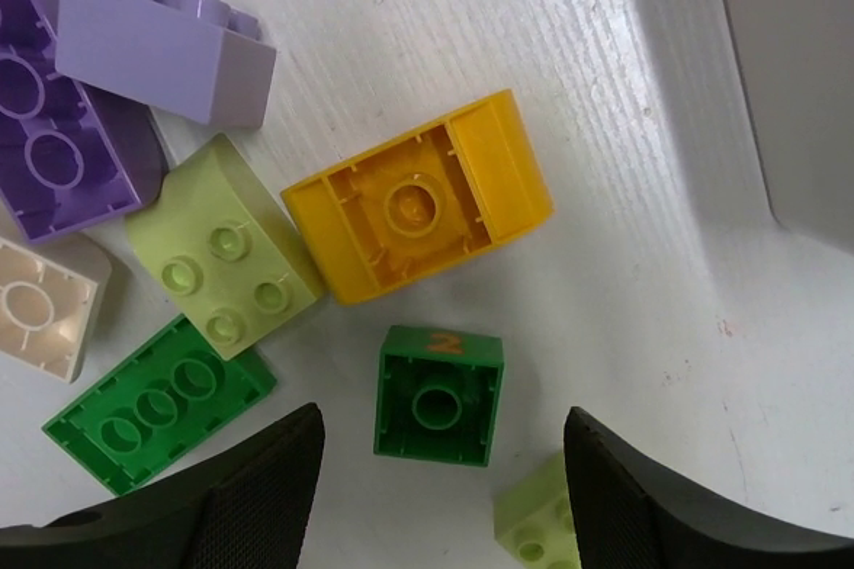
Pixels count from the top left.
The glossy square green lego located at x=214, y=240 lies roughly 71 mm from the fingertips.
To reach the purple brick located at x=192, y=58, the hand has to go left.
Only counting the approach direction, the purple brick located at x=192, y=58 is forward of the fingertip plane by 36 mm.
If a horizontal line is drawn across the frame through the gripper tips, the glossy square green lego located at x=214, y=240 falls above it.
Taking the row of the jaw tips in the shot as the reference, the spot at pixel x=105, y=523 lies below it.
